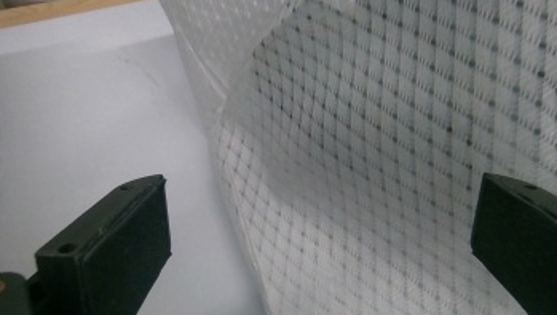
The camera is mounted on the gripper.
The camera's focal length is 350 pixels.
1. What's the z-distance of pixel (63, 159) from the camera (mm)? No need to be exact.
187 millimeters.
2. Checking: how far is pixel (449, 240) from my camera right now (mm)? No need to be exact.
138 millimeters.
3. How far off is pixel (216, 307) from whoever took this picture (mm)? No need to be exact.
134 millimeters.
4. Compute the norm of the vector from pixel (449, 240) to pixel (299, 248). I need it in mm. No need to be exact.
62 millimeters.
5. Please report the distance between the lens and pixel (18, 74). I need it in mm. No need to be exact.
242 millimeters.
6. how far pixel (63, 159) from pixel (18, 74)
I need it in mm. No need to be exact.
102 millimeters.
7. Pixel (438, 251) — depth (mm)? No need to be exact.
140 millimeters.
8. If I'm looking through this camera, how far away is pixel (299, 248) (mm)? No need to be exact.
151 millimeters.
